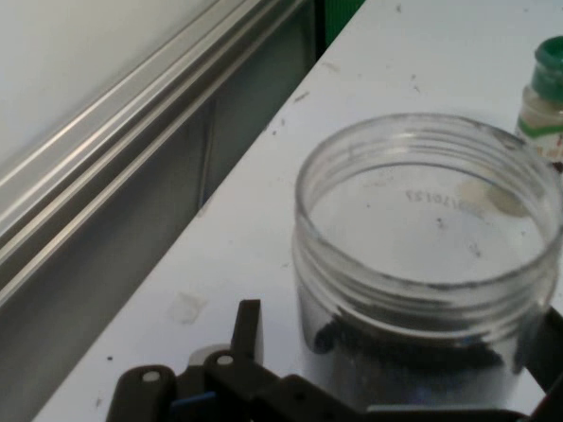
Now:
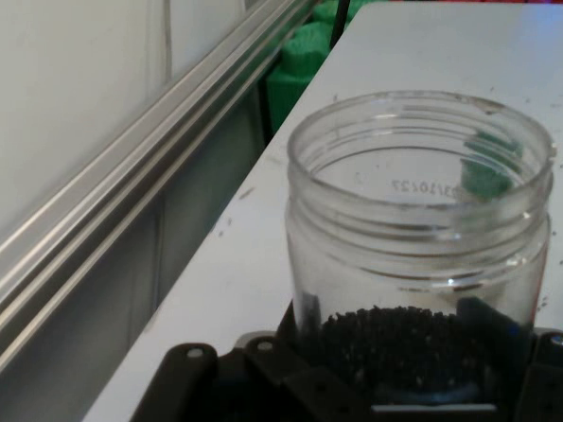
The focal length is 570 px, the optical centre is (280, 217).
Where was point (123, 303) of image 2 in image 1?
[169, 203]
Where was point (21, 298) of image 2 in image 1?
[80, 179]
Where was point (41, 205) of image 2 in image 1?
[99, 94]
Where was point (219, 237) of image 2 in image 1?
[272, 135]
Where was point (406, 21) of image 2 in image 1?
out of view
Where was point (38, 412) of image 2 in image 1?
[88, 293]
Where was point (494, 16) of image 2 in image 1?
out of view
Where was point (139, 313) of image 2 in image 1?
[183, 215]
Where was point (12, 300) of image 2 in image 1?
[73, 180]
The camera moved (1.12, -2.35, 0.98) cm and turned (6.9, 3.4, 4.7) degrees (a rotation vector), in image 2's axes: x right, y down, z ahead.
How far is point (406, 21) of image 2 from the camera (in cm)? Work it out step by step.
Match in image 1: out of view, so can't triangulate
Depth: about 76.3 cm
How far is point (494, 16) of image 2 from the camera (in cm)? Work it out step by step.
Match in image 1: out of view, so can't triangulate
Depth: about 74.4 cm
